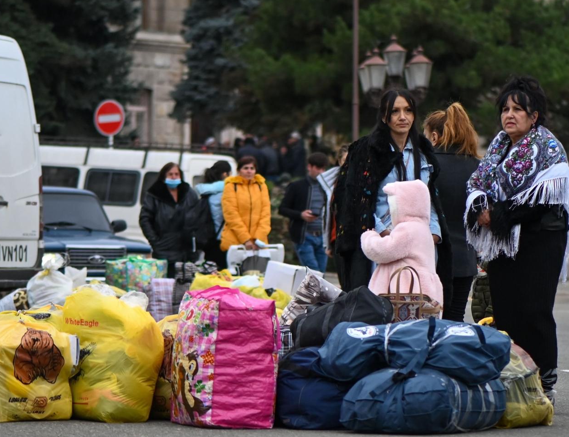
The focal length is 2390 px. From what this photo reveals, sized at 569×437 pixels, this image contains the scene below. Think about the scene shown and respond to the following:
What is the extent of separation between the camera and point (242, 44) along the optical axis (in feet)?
196

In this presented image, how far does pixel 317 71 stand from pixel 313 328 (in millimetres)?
39148

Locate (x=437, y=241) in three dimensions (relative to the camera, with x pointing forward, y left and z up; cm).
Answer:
(1389, -89, -13)

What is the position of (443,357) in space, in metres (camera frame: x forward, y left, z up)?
(12.01, -0.80, -0.70)

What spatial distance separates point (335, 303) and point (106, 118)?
29605 mm

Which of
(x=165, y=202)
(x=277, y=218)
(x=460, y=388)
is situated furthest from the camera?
(x=277, y=218)

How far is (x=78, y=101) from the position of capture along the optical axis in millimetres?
59425

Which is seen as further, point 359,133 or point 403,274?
point 359,133

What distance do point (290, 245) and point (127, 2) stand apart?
2268 cm

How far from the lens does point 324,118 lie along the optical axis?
53.9m

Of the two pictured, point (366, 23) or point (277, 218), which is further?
point (366, 23)

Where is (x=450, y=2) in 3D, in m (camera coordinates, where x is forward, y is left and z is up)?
(49.66, -3.45, 4.48)

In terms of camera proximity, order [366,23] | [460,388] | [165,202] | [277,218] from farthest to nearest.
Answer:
[366,23] → [277,218] → [165,202] → [460,388]

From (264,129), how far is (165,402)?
45616mm

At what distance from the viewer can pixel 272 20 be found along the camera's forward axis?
55.5 meters

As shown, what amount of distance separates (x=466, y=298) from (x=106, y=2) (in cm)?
4588

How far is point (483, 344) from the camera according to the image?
12.1 m

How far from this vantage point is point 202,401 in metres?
12.4

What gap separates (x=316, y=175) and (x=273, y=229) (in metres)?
10.8

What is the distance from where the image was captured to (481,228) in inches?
524

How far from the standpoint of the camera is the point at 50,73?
58308 millimetres

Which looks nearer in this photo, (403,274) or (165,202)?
(403,274)

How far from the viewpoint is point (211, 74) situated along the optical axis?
229 ft
